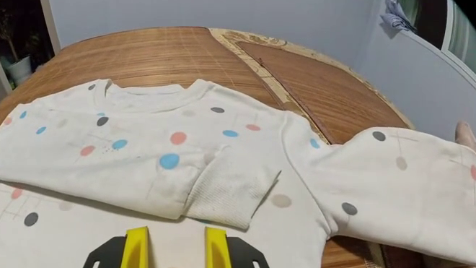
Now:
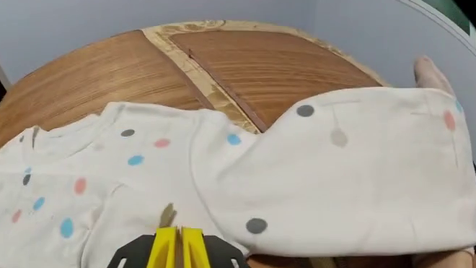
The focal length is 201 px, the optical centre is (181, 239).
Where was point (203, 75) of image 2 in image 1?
[276, 84]
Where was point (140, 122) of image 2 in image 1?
[229, 105]
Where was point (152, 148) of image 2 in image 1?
[244, 128]
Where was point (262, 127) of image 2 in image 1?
[332, 141]
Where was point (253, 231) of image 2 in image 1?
[347, 212]
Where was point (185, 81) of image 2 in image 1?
[263, 84]
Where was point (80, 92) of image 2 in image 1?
[154, 64]
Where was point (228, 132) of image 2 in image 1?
[310, 136]
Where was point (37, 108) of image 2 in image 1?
[102, 68]
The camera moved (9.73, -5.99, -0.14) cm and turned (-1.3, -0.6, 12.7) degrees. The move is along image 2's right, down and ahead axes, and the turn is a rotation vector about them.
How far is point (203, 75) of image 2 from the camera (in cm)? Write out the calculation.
In image 1: (276, 84)
Lens distortion: too large to triangulate
Estimated depth ≈ 35.8 cm
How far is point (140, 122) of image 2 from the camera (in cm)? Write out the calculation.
In image 1: (229, 105)
Lens distortion: too large to triangulate
Estimated depth ≈ 28.9 cm
